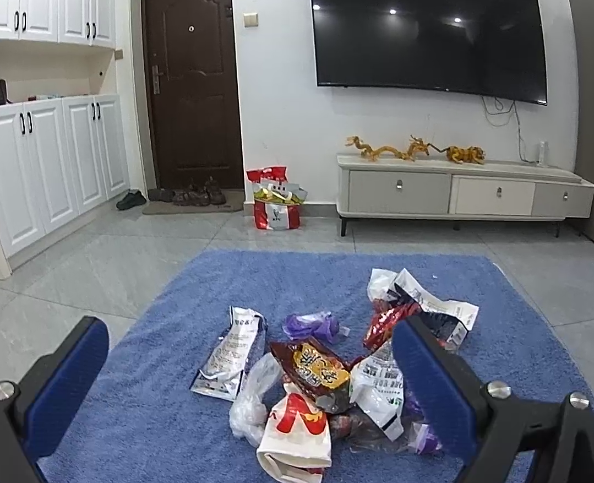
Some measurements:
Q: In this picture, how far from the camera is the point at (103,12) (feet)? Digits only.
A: 6.2
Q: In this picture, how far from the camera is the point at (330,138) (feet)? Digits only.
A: 6.4
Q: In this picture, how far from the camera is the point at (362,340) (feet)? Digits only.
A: 1.3
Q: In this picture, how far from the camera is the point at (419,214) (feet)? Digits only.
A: 5.9
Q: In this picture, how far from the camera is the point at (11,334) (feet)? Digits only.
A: 3.2
